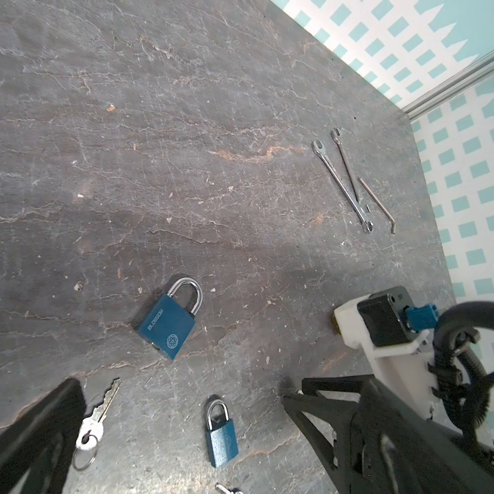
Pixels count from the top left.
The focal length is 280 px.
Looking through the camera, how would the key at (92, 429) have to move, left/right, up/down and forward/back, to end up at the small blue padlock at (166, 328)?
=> right: 44 mm; up: 55 mm; forward: 32 mm
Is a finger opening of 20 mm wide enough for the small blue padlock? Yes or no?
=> no
